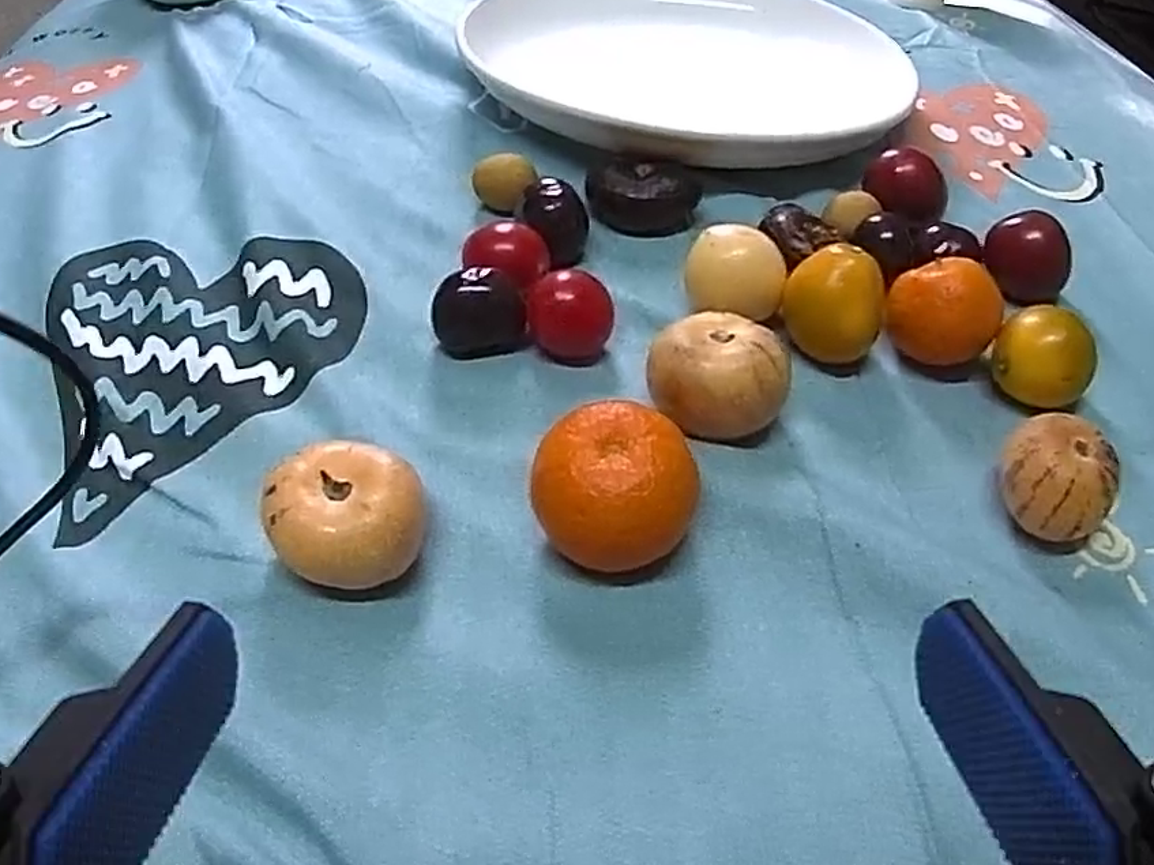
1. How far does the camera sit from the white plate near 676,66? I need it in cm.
46.9 cm
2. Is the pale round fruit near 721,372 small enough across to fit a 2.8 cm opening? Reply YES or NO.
NO
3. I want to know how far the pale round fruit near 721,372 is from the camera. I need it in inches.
9.8 in
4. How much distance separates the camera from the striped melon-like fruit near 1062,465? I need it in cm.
22.2 cm
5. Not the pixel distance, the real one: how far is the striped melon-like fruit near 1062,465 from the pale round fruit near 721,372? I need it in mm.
111 mm
